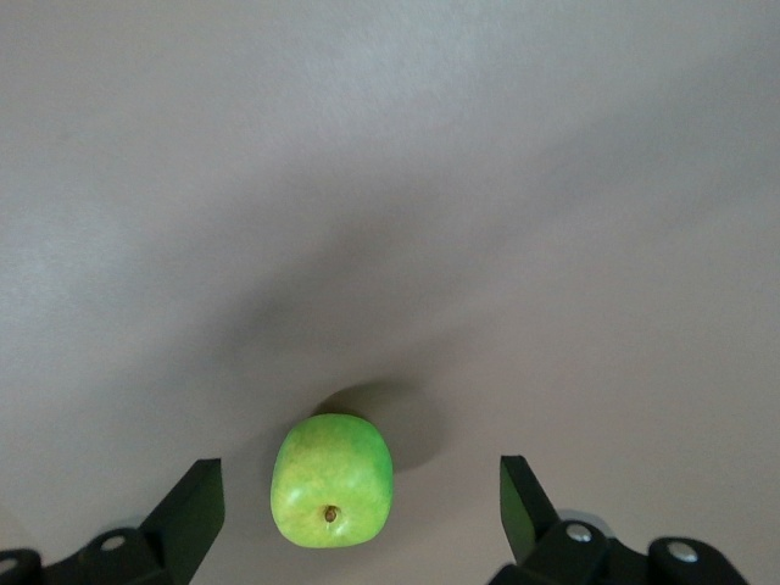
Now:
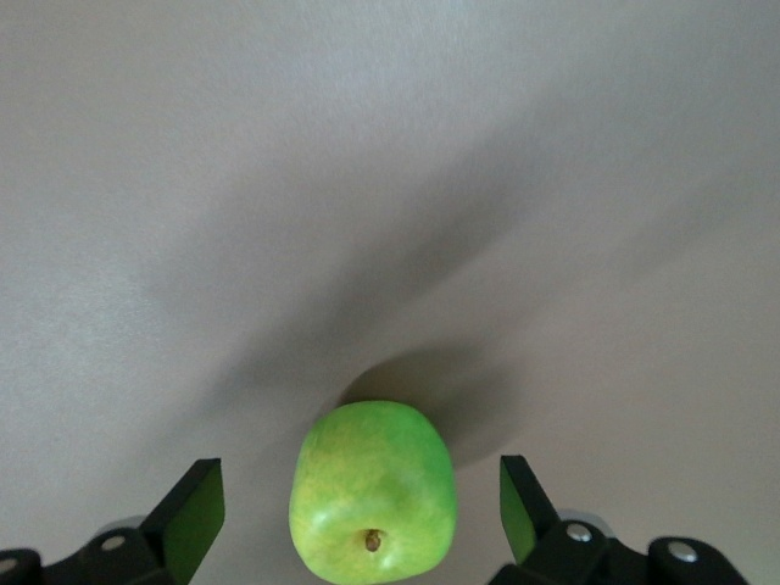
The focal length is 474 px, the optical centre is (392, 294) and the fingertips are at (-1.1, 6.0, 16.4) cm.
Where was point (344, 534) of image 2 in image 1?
[312, 506]
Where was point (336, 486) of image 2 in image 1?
[313, 472]
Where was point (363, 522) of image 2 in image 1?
[328, 499]
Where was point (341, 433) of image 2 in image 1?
[319, 435]
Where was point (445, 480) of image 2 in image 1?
[387, 478]
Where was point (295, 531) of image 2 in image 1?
[276, 502]
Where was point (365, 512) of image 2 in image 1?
[330, 492]
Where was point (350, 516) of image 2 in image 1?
[319, 493]
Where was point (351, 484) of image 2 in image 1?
[323, 472]
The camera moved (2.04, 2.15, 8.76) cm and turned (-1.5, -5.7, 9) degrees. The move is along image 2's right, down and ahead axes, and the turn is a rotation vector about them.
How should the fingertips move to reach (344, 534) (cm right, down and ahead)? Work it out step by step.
Same point in image 1: (312, 506)
Lens distortion: small
Corrected for the turn = (312, 506) rotated by (1.5, 5.7, -9) degrees = (393, 496)
Shift in x = 393 - 344 = 49 px
Pixels from centre = 393 - 392 = 1 px
Depth = (focal length * move right - pixels from centre * move ahead) / shift = (474 * 2.04 - 1 * 8.76) / 49 = (966.96 - 8.76) / 49 = 958.2 / 49 = 19.6 cm
Right of the camera = (x - centre x) * depth / focal length = (344 - 392) * 19.6 / 474 = -2.0 cm
Down from the camera = (y - centre y) * depth / focal length = (534 - 294) * 19.6 / 474 = 9.9 cm
Offset = (right, down, depth) - fingertips = (-2.0, 9.9, 19.6) - (-1.1, 6.0, 16.4) = (-0.9, 3.9, 3.2) cm
Would closing now pinch that exact spot? no
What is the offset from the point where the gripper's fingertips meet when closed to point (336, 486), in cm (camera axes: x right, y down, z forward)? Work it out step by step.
Same point in image 1: (313, 472)
Lens distortion: small
Corrected for the turn = (313, 472) rotated by (1.5, 5.7, -9) degrees = (388, 463)
Shift in x = 388 - 336 = 52 px
Pixels from centre = 388 - 392 = -4 px
Depth = (focal length * move right - pixels from centre * move ahead) / shift = (474 * 2.04 - (-4) * 8.76) / 52 = (966.96 - (-35.04)) / 52 = 1002 / 52 = 19.3 cm
Right of the camera = (x - centre x) * depth / focal length = (336 - 392) * 19.3 / 474 = -2.3 cm
Down from the camera = (y - centre y) * depth / focal length = (486 - 294) * 19.3 / 474 = 7.8 cm
Offset = (right, down, depth) - fingertips = (-2.3, 7.8, 19.3) - (-1.1, 6.0, 16.4) = (-1.2, 1.8, 2.9) cm
Would closing now pinch that exact spot? no
